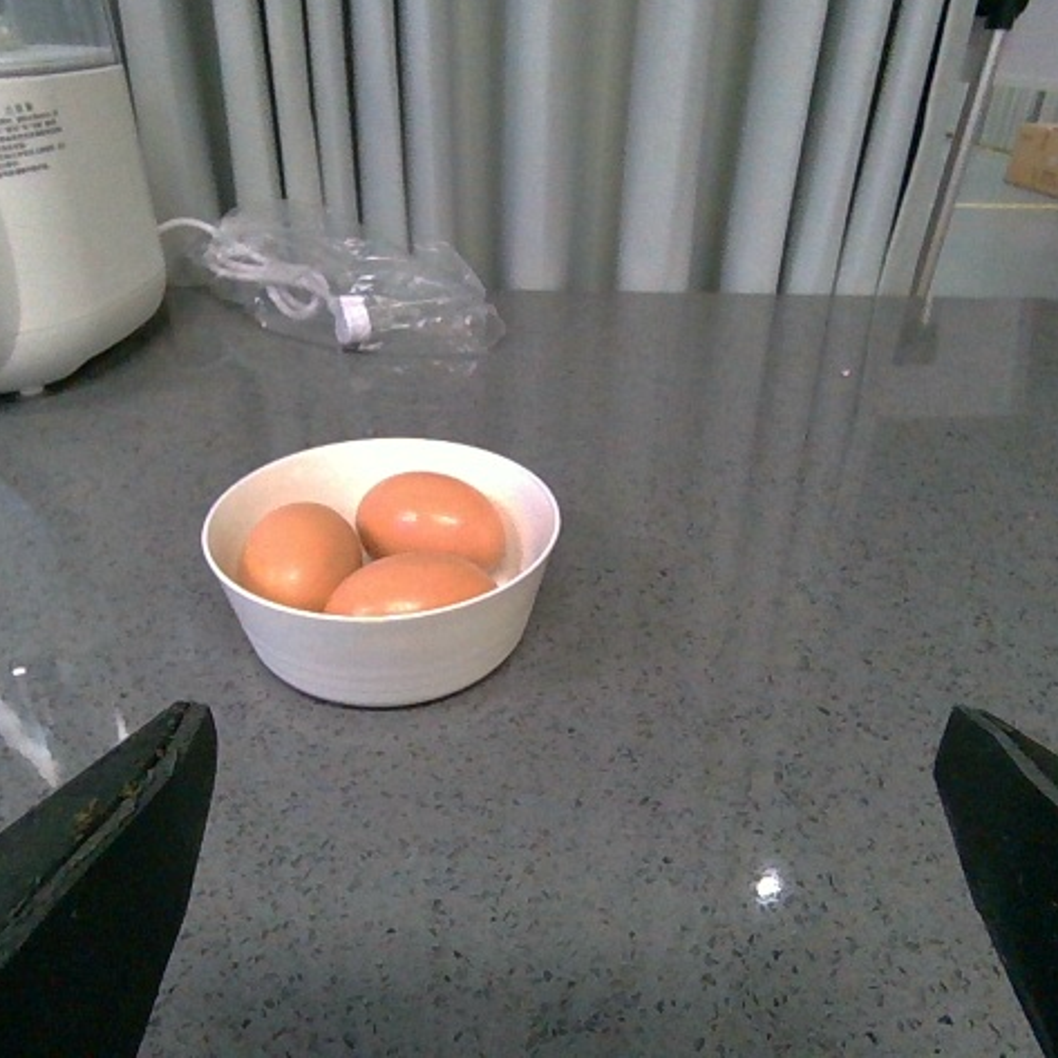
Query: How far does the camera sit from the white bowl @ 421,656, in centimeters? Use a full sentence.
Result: Measured from the camera, the white bowl @ 421,656 is 26.5 centimeters away.
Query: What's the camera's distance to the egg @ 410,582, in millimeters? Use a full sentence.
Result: The camera is separated from the egg @ 410,582 by 271 millimeters.
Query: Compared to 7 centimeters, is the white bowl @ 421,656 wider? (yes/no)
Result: Yes.
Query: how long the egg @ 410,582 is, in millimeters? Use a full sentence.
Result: At full length, the egg @ 410,582 measures close to 47 millimeters.
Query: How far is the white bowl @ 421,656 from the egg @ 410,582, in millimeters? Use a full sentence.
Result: Measured in 3D, the distance from the white bowl @ 421,656 to the egg @ 410,582 is 23 millimeters.
